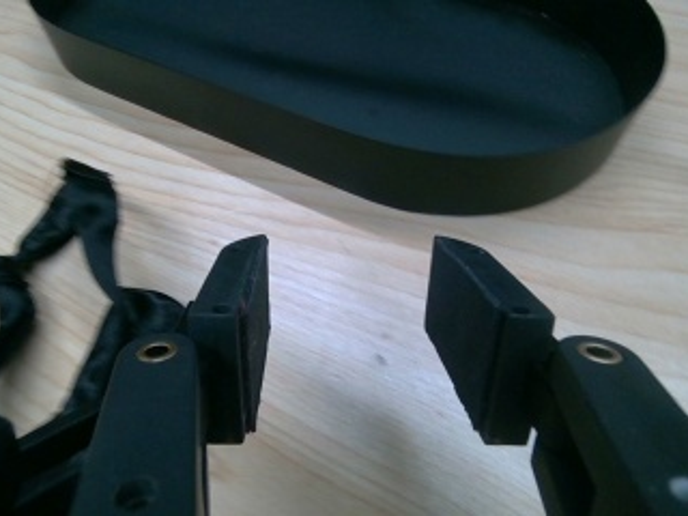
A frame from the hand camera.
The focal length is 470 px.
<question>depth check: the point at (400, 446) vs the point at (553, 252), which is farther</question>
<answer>the point at (553, 252)</answer>
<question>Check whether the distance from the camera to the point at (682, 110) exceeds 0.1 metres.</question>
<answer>yes</answer>
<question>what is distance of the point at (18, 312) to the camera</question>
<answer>roughly 0.144 metres</answer>
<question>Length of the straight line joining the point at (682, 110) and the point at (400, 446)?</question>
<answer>roughly 0.186 metres</answer>
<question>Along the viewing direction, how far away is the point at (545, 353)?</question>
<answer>roughly 0.075 metres</answer>
